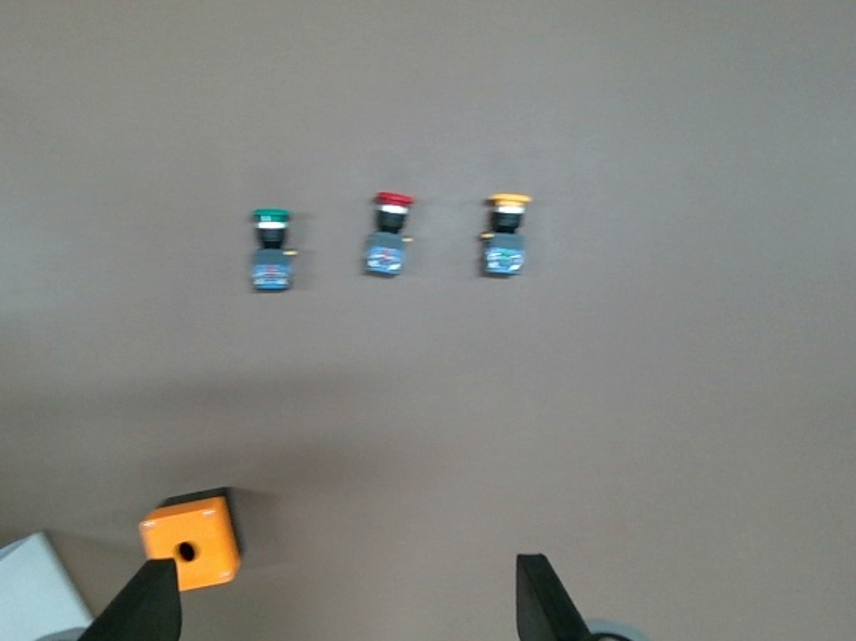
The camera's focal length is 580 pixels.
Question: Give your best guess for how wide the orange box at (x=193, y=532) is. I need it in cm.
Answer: around 8.6 centimeters

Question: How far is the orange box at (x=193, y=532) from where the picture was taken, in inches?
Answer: around 22.3 inches

